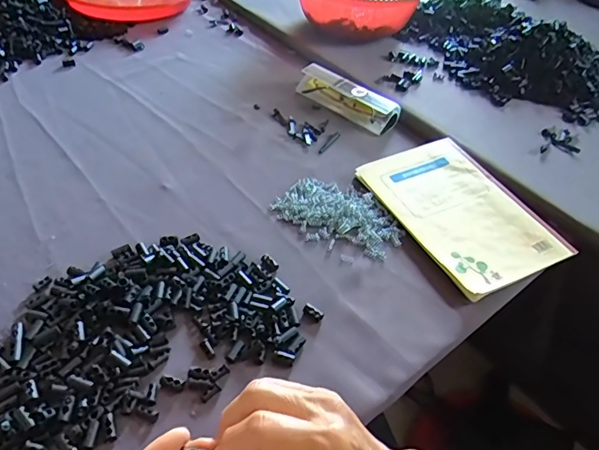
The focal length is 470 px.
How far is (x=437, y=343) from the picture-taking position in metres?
0.414

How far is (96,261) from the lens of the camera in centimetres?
44.6

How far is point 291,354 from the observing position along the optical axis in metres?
0.388

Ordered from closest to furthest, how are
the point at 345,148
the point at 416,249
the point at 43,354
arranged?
the point at 43,354 < the point at 416,249 < the point at 345,148

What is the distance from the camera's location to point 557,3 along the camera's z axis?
119.1cm

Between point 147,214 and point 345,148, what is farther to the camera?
point 345,148

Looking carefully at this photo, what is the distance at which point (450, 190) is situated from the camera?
21.66 inches

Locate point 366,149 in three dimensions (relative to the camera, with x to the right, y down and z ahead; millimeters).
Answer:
(88, -99, 619)

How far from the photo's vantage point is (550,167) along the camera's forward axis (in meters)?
0.593

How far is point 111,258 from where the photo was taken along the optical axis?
1.472 feet

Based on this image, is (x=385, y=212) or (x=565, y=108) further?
(x=565, y=108)

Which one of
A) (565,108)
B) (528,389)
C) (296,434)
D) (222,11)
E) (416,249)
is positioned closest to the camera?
(296,434)

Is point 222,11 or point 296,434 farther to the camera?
point 222,11

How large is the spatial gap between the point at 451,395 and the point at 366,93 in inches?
19.01

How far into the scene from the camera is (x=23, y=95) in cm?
65.4

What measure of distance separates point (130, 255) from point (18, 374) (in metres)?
0.135

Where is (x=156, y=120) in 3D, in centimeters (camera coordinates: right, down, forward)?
(-19.1, -14.0, 63.1)

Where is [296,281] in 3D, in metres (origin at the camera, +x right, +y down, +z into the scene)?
(-0.003, 0.053, 0.445)

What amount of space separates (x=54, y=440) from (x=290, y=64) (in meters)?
0.622

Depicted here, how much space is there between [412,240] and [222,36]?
0.549 metres

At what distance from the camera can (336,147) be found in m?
0.616

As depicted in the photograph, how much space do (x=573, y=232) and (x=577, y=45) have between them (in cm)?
42.7

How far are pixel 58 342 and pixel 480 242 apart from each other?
0.406 meters
